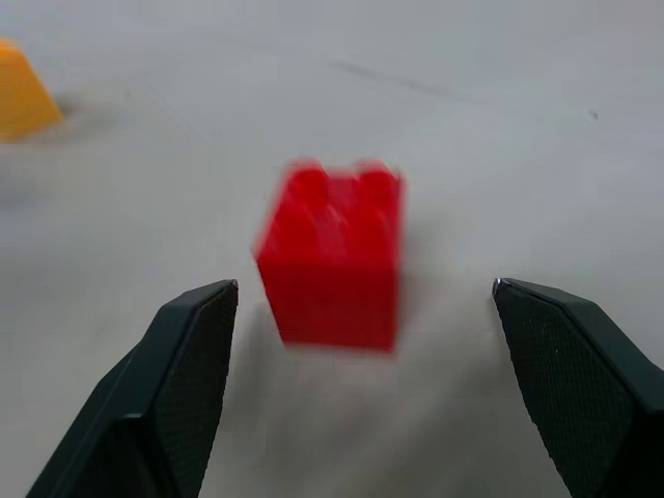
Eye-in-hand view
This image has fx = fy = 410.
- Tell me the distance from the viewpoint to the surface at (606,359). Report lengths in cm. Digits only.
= 6.3
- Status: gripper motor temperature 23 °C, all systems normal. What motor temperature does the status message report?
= The status message reports a gripper motor temperature of 23 °C.
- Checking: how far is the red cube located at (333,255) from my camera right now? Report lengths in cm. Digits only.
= 8.7
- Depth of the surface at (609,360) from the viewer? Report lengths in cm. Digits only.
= 6.3
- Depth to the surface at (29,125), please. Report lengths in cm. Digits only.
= 20.6
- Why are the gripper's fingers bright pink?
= They aren't; they're dark, nearly black
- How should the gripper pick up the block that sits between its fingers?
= Close gently on its opposite sides
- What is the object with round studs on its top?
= A toy building brick
